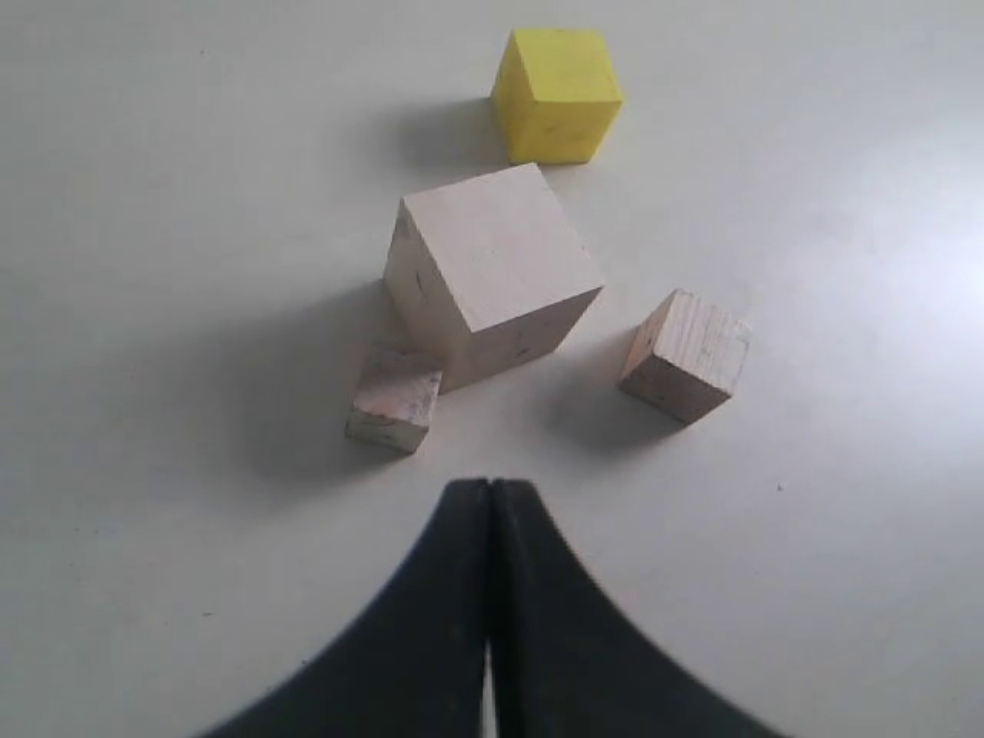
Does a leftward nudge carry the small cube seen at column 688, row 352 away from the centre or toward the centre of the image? toward the centre
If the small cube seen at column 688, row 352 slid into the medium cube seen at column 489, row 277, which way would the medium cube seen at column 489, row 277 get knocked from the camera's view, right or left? left
